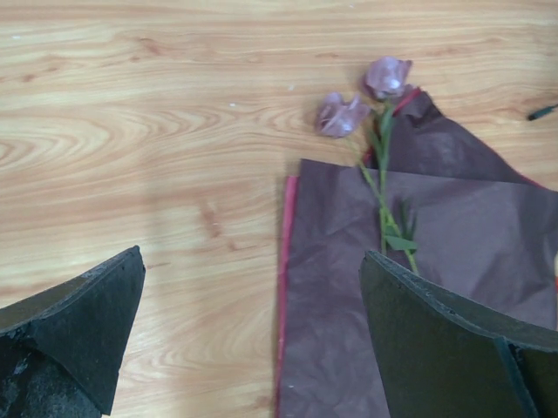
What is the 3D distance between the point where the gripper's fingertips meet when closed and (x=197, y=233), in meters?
0.204

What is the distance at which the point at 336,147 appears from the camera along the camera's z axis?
39.0cm

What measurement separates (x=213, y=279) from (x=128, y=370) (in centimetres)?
10.4

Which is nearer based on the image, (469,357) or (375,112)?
(469,357)

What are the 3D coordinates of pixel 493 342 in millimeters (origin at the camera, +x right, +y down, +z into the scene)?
(39, 24, 70)

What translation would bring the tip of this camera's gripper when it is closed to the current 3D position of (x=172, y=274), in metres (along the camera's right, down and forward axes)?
(-0.085, 0.040, 0.182)

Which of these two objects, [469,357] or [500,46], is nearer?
[469,357]

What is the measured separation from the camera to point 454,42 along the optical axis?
449mm

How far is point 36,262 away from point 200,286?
0.463ft

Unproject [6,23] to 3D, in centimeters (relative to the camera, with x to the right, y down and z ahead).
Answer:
(-25.1, -17.2, 33.0)

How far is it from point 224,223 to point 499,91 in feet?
1.168

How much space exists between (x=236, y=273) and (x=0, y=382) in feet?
0.938

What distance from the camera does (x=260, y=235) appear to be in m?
0.356

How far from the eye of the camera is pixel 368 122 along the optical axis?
1.324 feet

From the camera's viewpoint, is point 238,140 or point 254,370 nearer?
point 254,370

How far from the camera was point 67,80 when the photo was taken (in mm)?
335

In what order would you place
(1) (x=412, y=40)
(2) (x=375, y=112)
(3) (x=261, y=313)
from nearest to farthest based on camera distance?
(3) (x=261, y=313) < (2) (x=375, y=112) < (1) (x=412, y=40)

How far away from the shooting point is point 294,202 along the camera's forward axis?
0.356 m

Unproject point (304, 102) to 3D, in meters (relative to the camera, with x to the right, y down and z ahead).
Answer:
(0.026, -0.109, 0.390)

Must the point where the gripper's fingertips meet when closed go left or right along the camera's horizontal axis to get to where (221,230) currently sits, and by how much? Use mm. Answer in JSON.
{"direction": "left", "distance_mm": 43}

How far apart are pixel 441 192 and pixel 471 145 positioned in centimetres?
8.2

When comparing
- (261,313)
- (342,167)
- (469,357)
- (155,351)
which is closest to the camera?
(469,357)

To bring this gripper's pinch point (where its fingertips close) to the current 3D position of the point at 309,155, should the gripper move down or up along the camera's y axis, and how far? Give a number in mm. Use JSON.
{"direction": "up", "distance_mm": 72}

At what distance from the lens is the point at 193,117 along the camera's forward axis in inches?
14.12

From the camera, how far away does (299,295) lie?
0.352 metres

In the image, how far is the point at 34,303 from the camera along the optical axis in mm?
86

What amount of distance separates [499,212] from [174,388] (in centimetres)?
34.6
